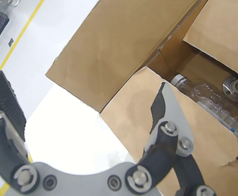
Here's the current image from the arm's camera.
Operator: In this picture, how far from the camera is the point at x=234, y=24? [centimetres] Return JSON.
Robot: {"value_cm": 24.8}
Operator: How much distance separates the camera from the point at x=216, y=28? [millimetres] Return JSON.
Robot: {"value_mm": 260}
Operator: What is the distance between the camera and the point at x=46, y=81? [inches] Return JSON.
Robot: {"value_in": 55.2}
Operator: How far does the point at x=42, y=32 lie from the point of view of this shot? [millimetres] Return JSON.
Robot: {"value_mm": 1542}
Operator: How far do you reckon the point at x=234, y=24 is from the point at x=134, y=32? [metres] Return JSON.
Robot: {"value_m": 0.151}
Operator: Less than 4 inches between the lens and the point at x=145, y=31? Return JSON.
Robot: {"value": false}
